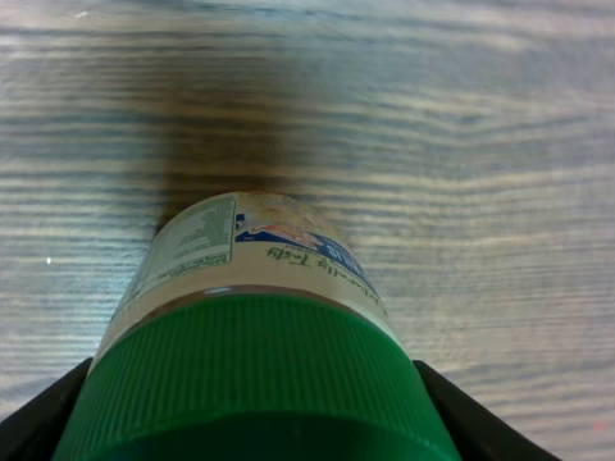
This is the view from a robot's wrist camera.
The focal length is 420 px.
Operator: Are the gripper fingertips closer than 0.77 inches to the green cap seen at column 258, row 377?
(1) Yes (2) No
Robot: 2
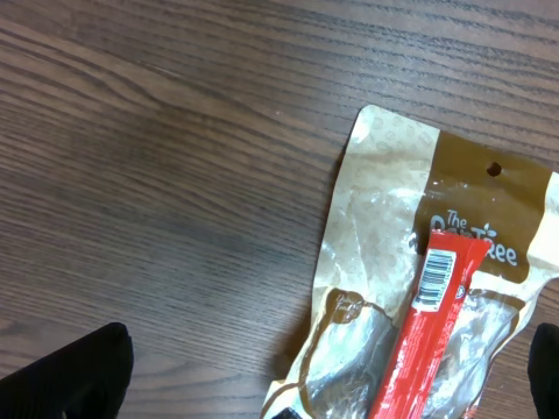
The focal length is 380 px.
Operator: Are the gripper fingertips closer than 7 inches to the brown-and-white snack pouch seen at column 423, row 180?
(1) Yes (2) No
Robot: 1
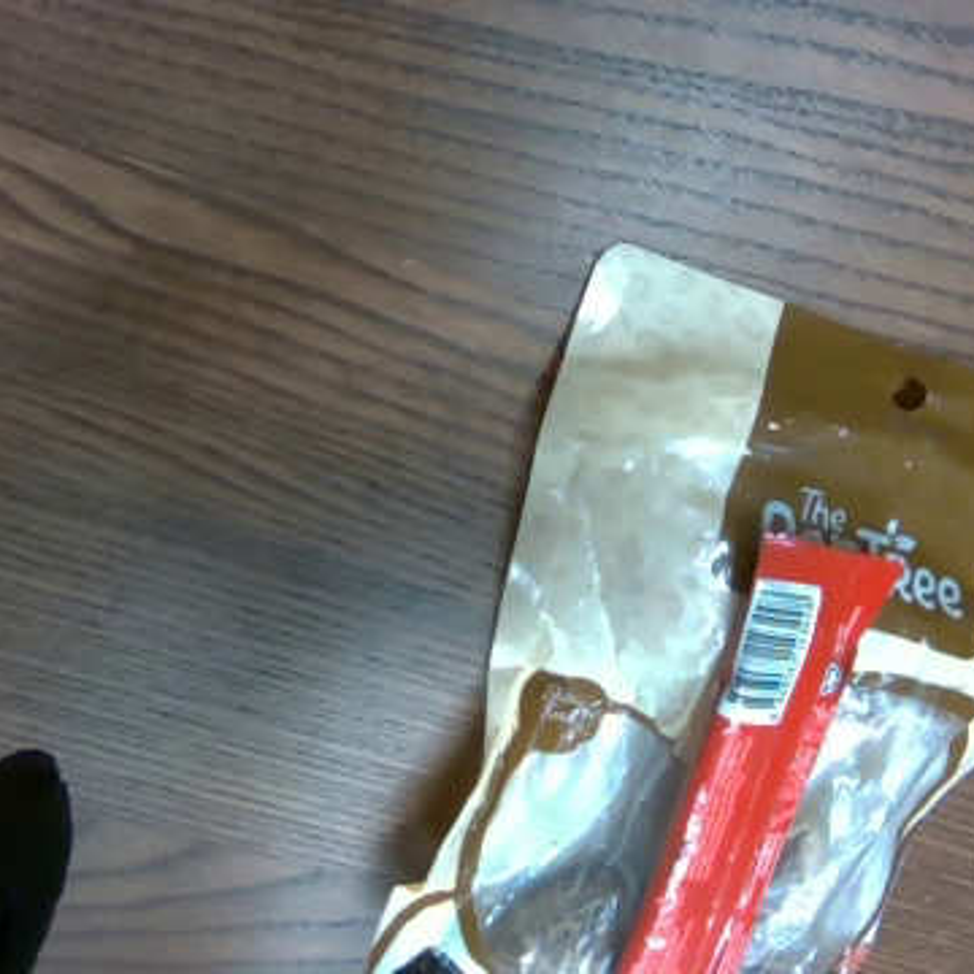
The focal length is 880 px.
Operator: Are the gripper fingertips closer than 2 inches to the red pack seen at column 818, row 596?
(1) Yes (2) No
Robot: 2
